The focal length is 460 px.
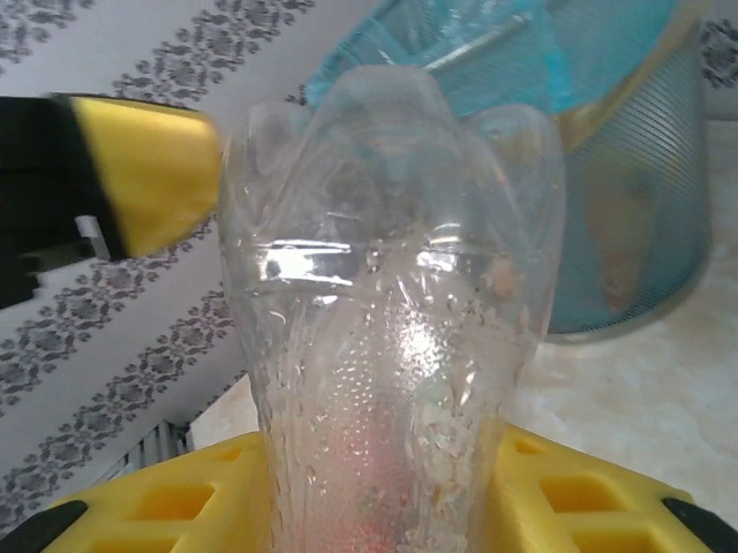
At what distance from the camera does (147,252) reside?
169 millimetres

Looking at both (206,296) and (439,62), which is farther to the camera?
(206,296)

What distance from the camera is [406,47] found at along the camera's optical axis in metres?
0.407

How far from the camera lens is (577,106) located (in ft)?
0.772

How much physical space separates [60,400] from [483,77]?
2.184 ft

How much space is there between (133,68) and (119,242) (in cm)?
45.8

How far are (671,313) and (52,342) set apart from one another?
693 millimetres

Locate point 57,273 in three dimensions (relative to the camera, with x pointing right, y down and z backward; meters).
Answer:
(-0.387, -0.010, -0.556)

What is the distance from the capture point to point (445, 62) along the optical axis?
0.734ft

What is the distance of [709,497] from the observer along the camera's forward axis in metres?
0.279

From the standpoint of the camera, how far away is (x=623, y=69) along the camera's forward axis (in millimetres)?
230

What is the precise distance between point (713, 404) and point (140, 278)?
24.60 inches

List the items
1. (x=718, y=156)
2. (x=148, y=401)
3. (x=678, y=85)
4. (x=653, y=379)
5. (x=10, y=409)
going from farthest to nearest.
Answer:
(x=148, y=401) > (x=10, y=409) > (x=718, y=156) > (x=653, y=379) > (x=678, y=85)

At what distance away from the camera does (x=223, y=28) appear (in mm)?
547

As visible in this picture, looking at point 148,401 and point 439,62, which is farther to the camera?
point 148,401

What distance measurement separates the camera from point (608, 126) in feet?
0.821

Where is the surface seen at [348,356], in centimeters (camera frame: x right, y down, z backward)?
(-0.3, 1.3, -7.6)
